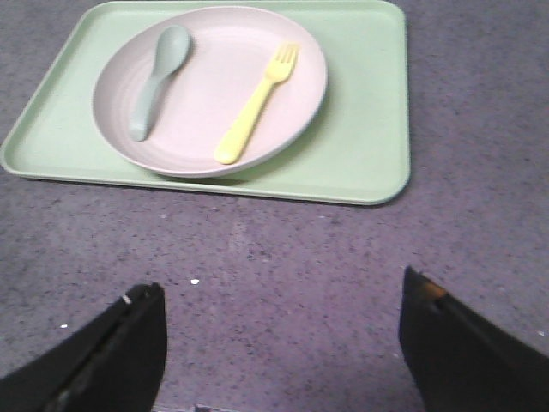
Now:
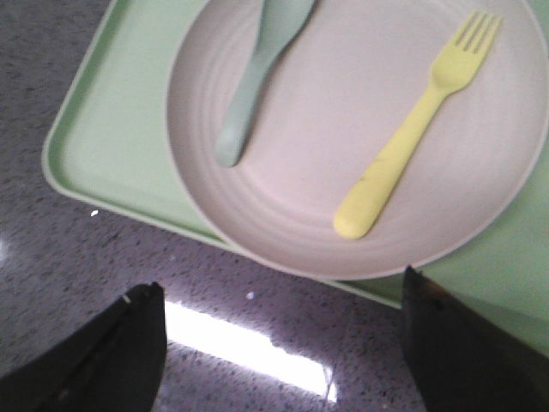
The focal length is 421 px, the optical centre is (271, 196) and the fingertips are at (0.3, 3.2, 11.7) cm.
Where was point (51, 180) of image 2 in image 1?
[8, 168]
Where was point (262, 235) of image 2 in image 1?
[167, 172]
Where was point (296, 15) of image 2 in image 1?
[178, 56]
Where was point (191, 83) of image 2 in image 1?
[109, 96]
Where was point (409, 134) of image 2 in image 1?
[255, 103]
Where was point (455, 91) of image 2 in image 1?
[281, 81]
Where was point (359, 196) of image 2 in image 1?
[229, 138]
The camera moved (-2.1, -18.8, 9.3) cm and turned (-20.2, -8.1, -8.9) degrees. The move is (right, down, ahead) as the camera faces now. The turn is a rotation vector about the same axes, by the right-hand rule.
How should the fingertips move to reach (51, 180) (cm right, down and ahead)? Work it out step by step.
Same point in image 1: (8, 168)
Lens distortion: small
Corrected for the turn = (8, 168) rotated by (20.2, 8.1, 8.9) degrees = (82, -21)
Shift in y = -21 - 180 = -201 px
Pixels from centre = -21 - 196 = -217 px
Depth = (focal length × move down - pixels from centre × move ahead) / shift = (421 × (-18.8) - (-217) × 9.3) / (-201) = (-7914.8 - (-2018.1)) / (-201) = -5896.7 / (-201) = 29.3 cm
Right of the camera ≈ -15.1 cm
Down from the camera ≈ -1.1 cm
Offset = (right, down, depth) - fingertips = (-15.1, -1.1, 29.3) - (0.3, 3.2, 11.7) = (-15.4, -4.3, 17.6) cm
Between the fingers? no
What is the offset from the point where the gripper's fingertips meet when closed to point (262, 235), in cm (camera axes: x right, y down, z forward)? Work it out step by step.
Same point in image 1: (167, 172)
Lens distortion: small
Corrected for the turn = (167, 172) rotated by (20.2, 8.1, 8.9) degrees = (240, 3)
Shift in y = 3 - 235 = -232 px
Pixels from centre = 3 - 196 = -193 px
Depth = (focal length × move down - pixels from centre × move ahead) / shift = (421 × (-18.8) - (-193) × 9.3) / (-232) = (-7914.8 - (-1794.9)) / (-232) = -6119.9 / (-232) = 26.4 cm
Right of the camera = (x - centre x) × depth / focal length = (262 - 271) × 26.4 / 421 = -0.6 cm
Down from the camera = (y - centre y) × depth / focal length = (235 - 196) × 26.4 / 421 = 2.4 cm
Offset = (right, down, depth) - fingertips = (-0.6, 2.4, 26.4) - (0.3, 3.2, 11.7) = (-0.9, -0.8, 14.7) cm
Between the fingers? no
